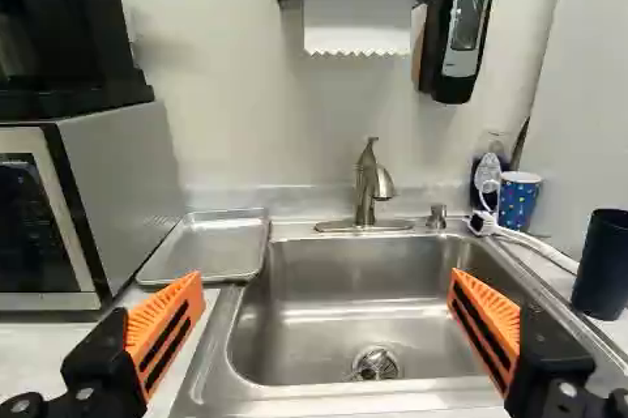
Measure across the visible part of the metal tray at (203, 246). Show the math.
Physical size ≈ 24.7 cm
Edges: (155, 250), (267, 243)
Apparent size = √((267 - 155)² + (250 - 243)²) = 112 px
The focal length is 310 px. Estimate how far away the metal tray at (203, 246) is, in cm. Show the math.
Depth = focal length × physical size / apparent size = 310 × 24.7 / 112 = 68.4 cm
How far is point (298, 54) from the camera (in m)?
0.75
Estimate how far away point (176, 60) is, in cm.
73.9
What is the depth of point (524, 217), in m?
0.76
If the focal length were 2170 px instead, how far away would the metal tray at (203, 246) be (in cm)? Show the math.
Depth = focal length × physical size / apparent size = 2170 × 24.7 / 112 = 478.6 cm
